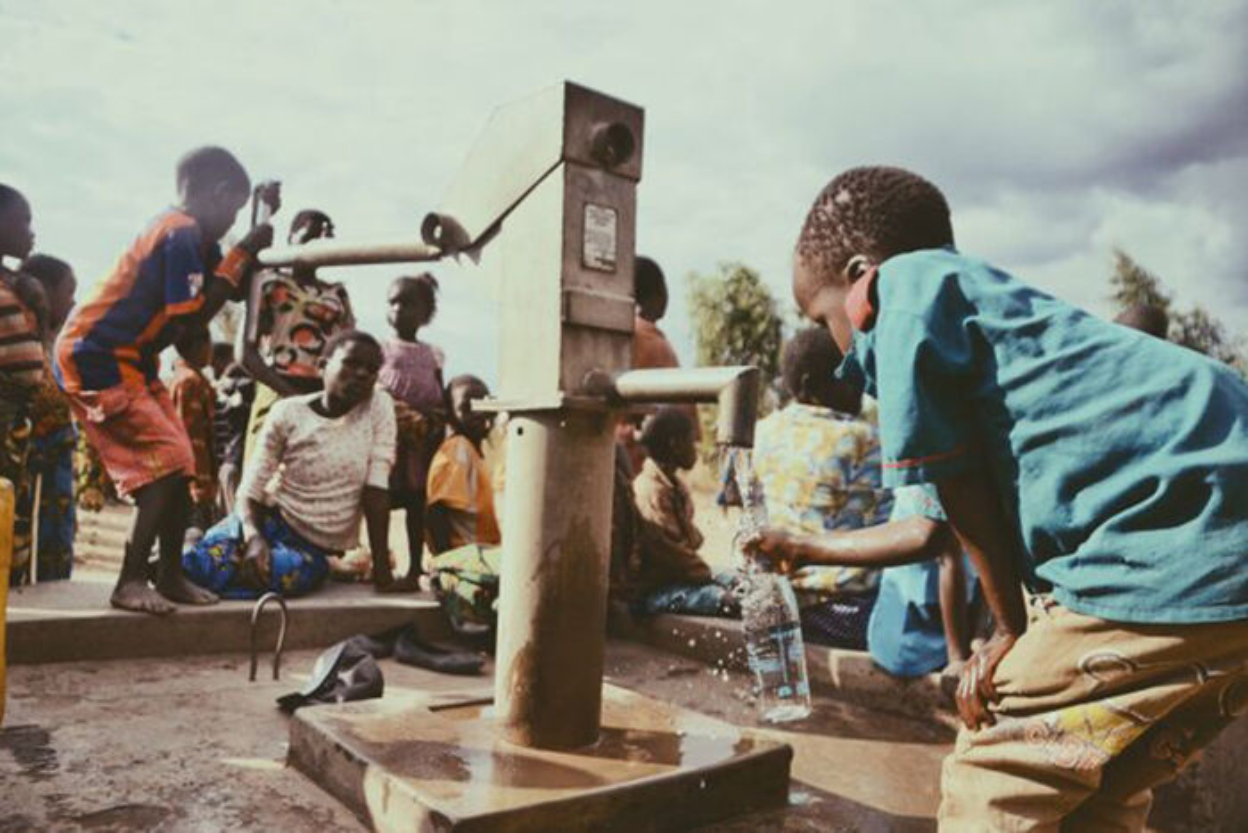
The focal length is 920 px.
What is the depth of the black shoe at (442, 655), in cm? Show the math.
Edge pixels: (394, 638), (480, 675)
Real size parallel to the image plane ≈ 37.3 cm
Size in the image = √((480 − 394)² + (675 − 638)²) = 94 px
Distance = focal length × real size ÷ size in the image = 920 × 37.3 ÷ 94 = 365.1 cm
